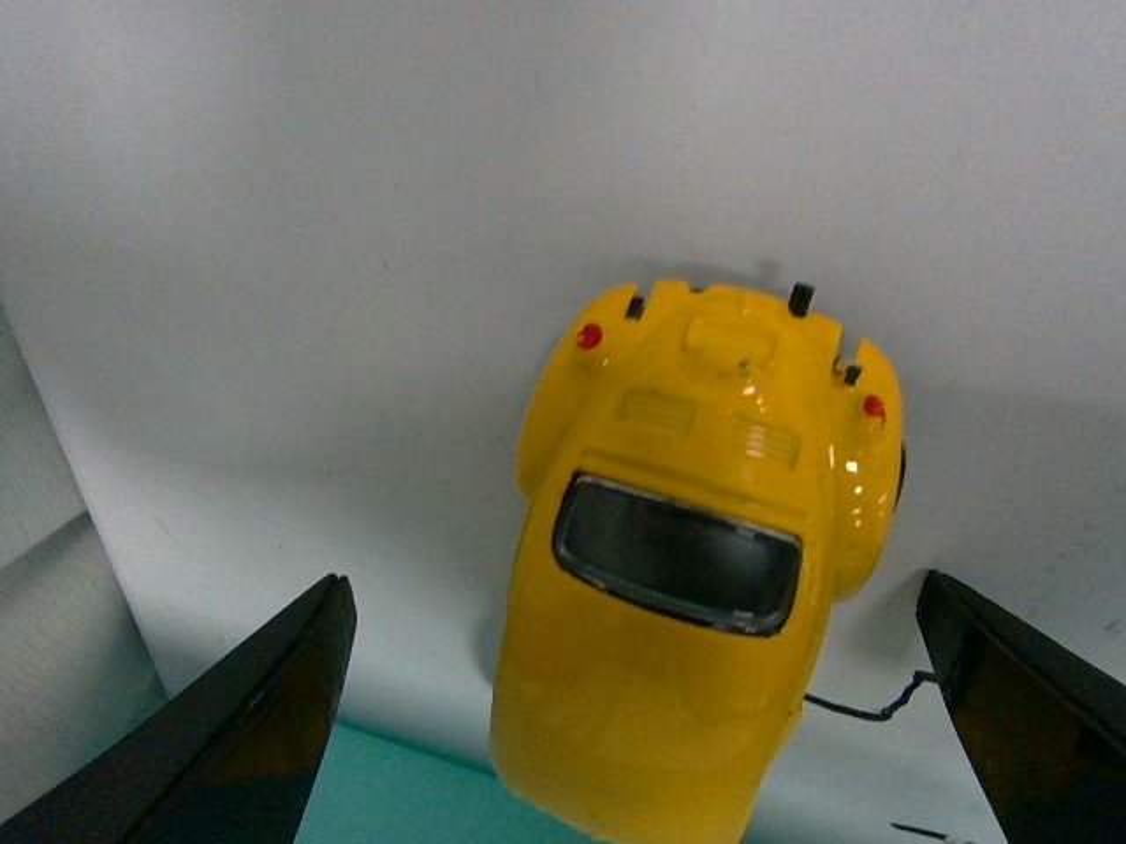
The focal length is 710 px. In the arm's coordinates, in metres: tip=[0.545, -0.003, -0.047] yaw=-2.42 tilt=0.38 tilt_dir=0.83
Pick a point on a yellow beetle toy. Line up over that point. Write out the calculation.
Yellow beetle toy: pixel (697, 581)
Going straight down, the gripper lands at: (623, 579)
Error right in the picture ~ 0.012 m
Error up in the picture ~ 0.018 m
Picture right, in the arm's axes = (cos(yaw), sin(yaw)) = (cos(-2.42), sin(-2.42)) = (-0.751, -0.661)
Picture up, in the arm's axes = (-sin(yaw), cos(yaw)) = (0.661, -0.751)
Move = error right * picture right + error up * picture up = 0.012 * (-0.751, -0.661) + 0.018 * (0.661, -0.751) = (0.003, -0.021) m
New position = tip + move = (0.545, -0.003) + (0.003, -0.021) = (0.548, -0.024) m
Length of the move = sqrt(0.003**2 + (-0.021)**2) = 0.021 m
Lined up before moving (within 0.02 m)? 0.021 >= 0.02, so no
